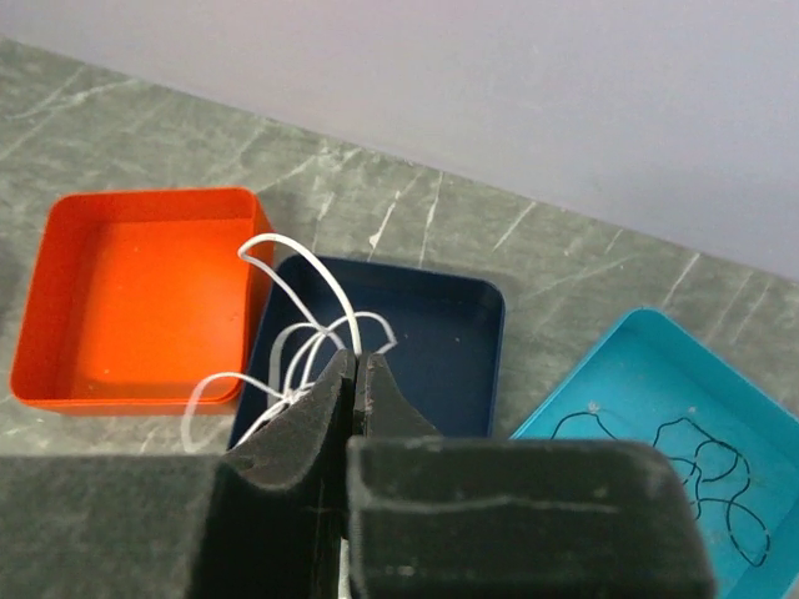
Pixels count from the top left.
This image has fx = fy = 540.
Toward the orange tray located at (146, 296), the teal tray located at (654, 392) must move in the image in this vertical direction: up.
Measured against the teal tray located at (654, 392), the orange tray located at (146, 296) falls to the left in the image.
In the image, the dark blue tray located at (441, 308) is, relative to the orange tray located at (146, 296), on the right.
